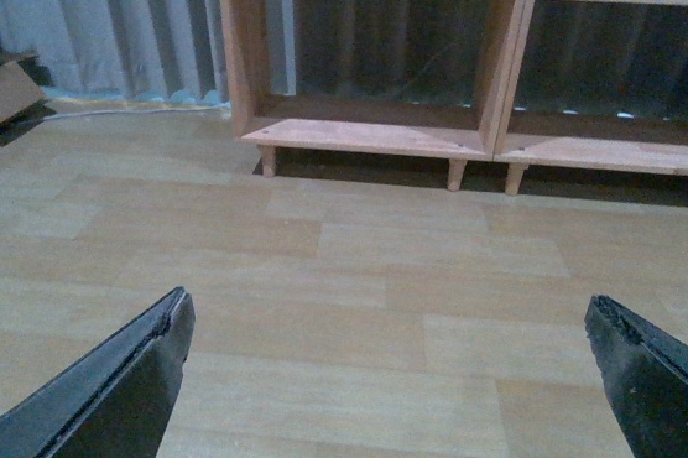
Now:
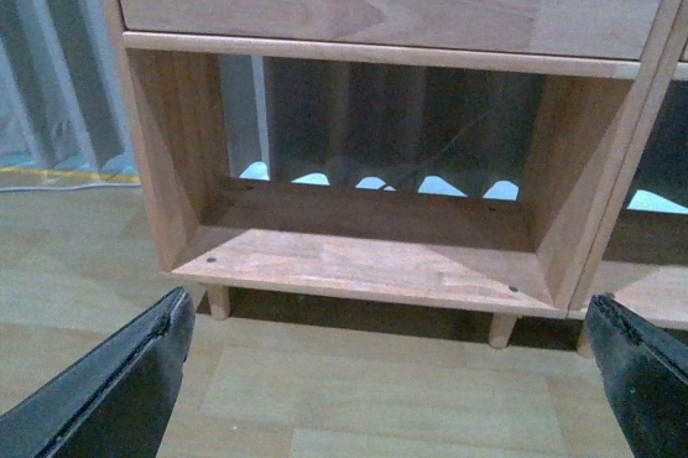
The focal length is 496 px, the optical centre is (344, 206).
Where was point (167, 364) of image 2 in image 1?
on the gripper
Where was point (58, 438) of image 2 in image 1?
on the gripper
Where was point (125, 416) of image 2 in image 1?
on the gripper
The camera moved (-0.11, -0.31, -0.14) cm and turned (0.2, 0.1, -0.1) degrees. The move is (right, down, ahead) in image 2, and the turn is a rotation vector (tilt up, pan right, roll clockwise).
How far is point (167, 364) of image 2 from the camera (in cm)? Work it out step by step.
In image 1: it moves with the camera, so can't triangulate
Estimated depth ≈ 8.9 cm
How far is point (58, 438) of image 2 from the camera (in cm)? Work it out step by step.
In image 1: it moves with the camera, so can't triangulate
Estimated depth ≈ 6.3 cm
